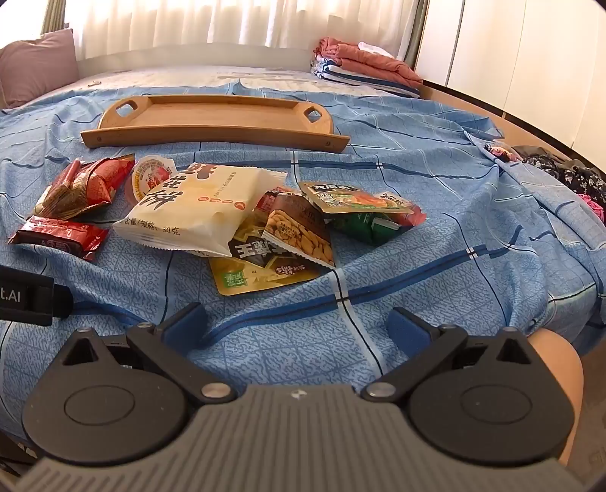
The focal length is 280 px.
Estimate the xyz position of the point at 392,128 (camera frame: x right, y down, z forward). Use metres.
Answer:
(0.199, -0.242, 0.547)

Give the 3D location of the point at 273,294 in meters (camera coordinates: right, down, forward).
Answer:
(-0.015, 0.030, 0.156)

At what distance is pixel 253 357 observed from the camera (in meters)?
0.119

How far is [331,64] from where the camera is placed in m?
1.194

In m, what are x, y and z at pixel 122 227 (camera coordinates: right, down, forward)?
(-0.116, -0.009, 0.159)

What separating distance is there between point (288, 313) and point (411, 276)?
8.0cm

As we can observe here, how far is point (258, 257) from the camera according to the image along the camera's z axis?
0.173 m

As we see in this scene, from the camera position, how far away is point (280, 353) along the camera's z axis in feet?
0.402

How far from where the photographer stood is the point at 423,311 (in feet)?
0.506

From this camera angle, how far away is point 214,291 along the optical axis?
0.495 ft

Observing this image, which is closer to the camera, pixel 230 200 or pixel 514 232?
pixel 230 200

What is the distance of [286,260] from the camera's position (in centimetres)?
17.6

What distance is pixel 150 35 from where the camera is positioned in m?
1.154

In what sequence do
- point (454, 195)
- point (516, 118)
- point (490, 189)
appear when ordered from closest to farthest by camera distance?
1. point (490, 189)
2. point (454, 195)
3. point (516, 118)

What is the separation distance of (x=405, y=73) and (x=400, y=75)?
3.1 centimetres

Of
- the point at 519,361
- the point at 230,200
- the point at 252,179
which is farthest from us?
the point at 252,179

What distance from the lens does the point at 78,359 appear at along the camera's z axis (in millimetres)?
61

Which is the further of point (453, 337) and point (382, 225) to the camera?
point (382, 225)

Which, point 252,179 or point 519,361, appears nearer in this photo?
point 519,361

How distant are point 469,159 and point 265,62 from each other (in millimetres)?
1422

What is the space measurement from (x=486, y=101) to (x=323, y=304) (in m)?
1.274

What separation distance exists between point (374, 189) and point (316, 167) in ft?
0.226

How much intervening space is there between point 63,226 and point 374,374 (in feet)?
0.713
